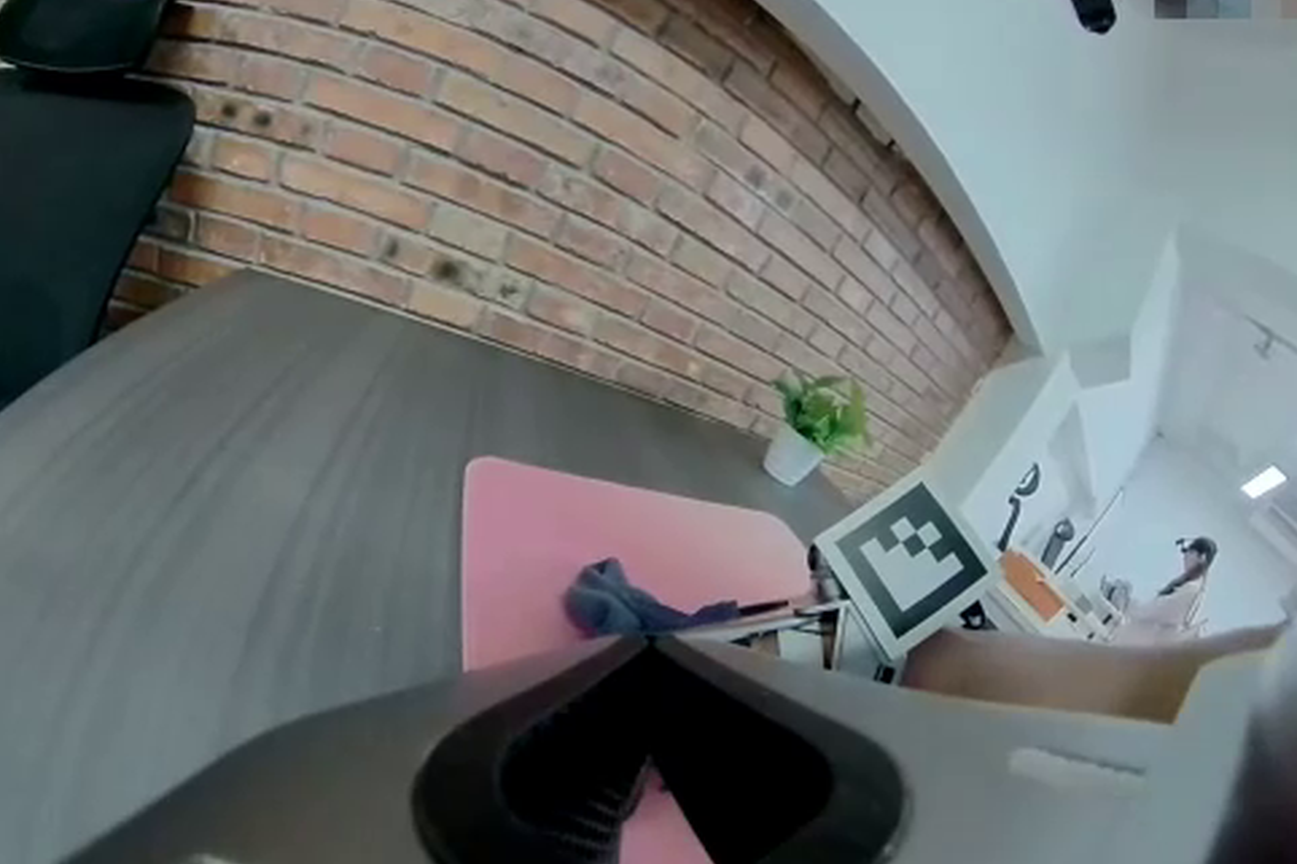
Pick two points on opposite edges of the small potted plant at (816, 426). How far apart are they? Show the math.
True size ≈ 16.2 cm
Edges: (814, 466), (819, 377)
Size in pixels = √((819 - 814)² + (466 - 377)²) = 89 px
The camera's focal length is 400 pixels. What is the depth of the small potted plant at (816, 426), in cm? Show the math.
Depth = focal length · true size / size in pixels = 400 · 16.2 / 89 = 72.8 cm
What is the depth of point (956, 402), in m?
1.13
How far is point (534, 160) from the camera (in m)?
0.50
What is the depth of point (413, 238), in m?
0.50
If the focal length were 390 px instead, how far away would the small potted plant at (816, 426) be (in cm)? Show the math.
Depth = focal length · true size / size in pixels = 390 · 16.2 / 89 = 71.0 cm
